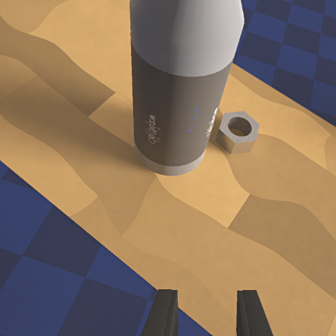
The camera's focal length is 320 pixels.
Looking at the bottle at 179,77 and the nut at 239,124, the one closer to the robot's fingers is the bottle.
